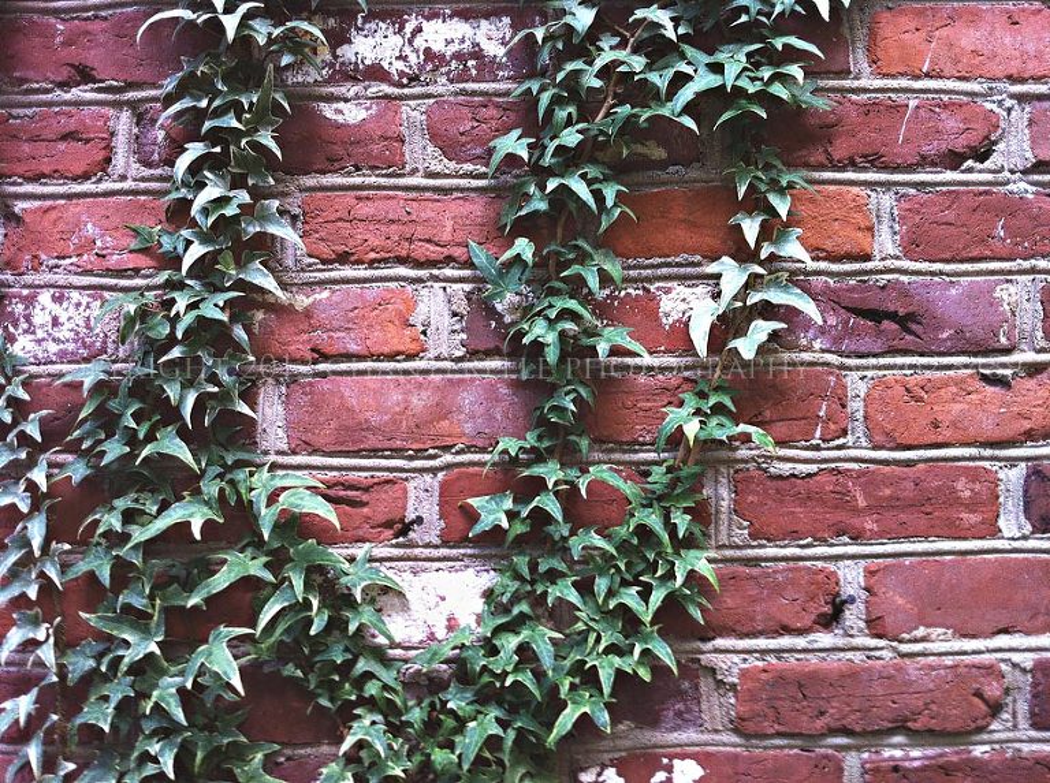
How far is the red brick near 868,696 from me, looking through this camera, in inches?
It's roughly 31.1 in from the lens.
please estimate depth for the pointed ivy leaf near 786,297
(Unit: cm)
Roughly 77.3 cm from the viewpoint.
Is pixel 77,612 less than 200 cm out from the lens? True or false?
True
